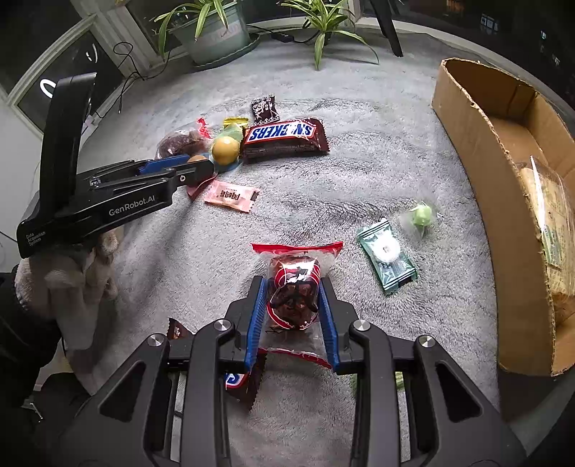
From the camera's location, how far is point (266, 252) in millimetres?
146

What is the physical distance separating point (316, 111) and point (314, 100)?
2.0 centimetres

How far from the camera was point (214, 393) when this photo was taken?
0.155ft

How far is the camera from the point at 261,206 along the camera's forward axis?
0.172 metres

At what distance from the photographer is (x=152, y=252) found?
18.3 cm

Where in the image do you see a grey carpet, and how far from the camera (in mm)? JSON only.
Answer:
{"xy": [359, 172], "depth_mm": 164}

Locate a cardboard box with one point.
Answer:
(478,151)

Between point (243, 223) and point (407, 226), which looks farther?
point (243, 223)

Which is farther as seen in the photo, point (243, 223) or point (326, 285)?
point (243, 223)

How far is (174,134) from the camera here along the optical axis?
208 mm

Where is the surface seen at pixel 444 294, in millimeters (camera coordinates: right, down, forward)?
(102, 44, 114)

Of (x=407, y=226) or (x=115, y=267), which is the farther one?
(x=115, y=267)

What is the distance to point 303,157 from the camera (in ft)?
0.592

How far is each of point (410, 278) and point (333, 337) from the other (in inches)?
3.15

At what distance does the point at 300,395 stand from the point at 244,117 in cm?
24.6

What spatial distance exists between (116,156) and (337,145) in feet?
1.213

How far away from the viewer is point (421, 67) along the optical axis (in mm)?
206

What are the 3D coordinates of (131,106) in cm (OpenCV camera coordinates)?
(-39.3, -30.5, 39.1)

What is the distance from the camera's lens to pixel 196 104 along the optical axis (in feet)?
0.894
